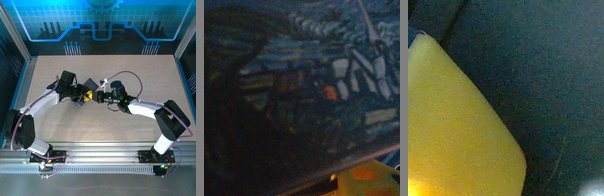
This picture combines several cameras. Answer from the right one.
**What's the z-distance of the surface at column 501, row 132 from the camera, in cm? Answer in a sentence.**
From the viewpoint of this photo, the surface at column 501, row 132 is 8.7 cm away.

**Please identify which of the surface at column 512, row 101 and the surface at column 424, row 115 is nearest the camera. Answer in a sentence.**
Out of the surface at column 512, row 101 and the surface at column 424, row 115, closest to the camera is the surface at column 424, row 115.

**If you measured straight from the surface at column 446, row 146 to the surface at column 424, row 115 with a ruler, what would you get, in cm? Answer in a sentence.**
The actual distance between the surface at column 446, row 146 and the surface at column 424, row 115 is close to 0.7 cm.

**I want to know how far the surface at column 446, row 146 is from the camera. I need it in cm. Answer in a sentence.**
The camera's distance to the surface at column 446, row 146 comes out to 7.6 cm.

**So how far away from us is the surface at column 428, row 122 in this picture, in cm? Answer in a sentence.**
As far as I can tell, the surface at column 428, row 122 is 7.5 cm from the camera.

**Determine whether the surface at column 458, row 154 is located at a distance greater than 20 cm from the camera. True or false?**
False.

